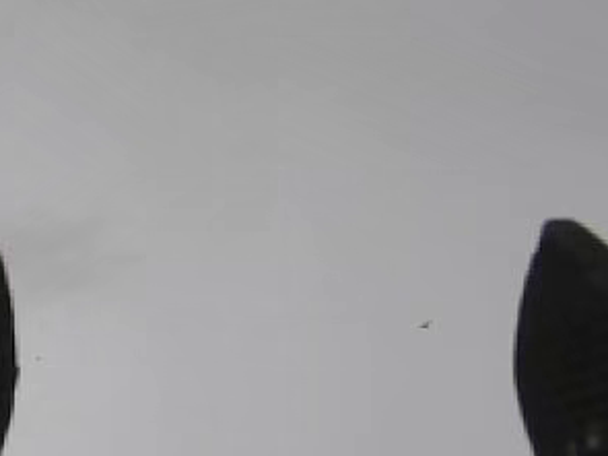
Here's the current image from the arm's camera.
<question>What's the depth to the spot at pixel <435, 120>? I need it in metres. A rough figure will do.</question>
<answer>About 0.39 m.</answer>
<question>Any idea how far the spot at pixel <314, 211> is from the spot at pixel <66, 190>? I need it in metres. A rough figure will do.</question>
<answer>~0.09 m</answer>
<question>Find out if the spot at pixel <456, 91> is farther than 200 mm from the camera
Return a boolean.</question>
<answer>true</answer>
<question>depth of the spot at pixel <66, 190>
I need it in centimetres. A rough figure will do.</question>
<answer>Approximately 36 cm.</answer>
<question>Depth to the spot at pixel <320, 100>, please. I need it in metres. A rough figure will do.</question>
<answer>0.39 m from the camera.</answer>
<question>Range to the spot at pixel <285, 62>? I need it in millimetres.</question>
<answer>Its depth is about 398 mm.</answer>
